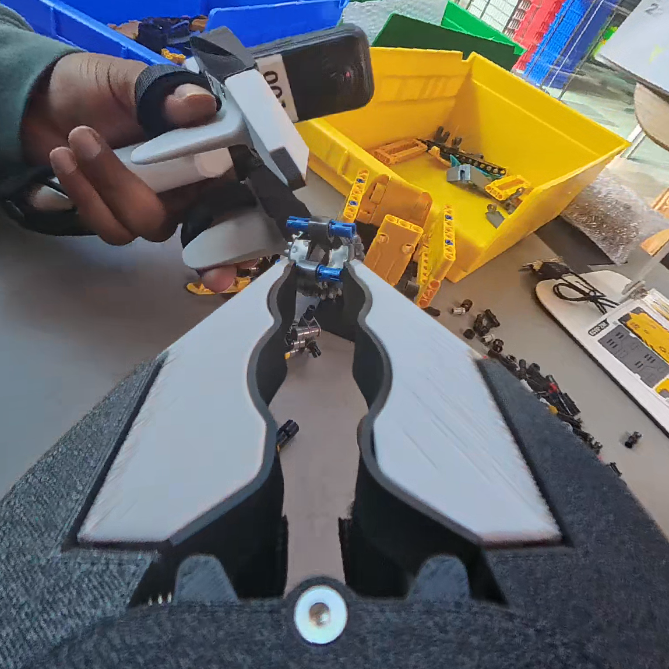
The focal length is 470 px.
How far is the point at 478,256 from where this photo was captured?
1.136ft

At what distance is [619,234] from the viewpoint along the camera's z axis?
0.536 meters

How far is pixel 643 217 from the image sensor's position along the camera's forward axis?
1.776 ft

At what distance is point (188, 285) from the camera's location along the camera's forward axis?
286 millimetres

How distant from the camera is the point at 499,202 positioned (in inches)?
20.58

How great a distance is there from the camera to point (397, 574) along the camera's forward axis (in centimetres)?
19.9

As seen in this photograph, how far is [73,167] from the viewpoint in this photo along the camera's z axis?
20.7cm

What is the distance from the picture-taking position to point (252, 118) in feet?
0.524

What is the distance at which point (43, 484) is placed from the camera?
0.229ft

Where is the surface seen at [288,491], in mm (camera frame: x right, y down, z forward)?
(-23, 72, 225)
